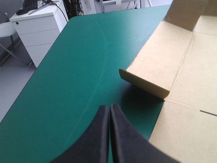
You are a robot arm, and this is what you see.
Question: Along the gripper's axis, how far is the box @ column 189, row 78 ahead of the jaws?
Answer: 23.0 cm

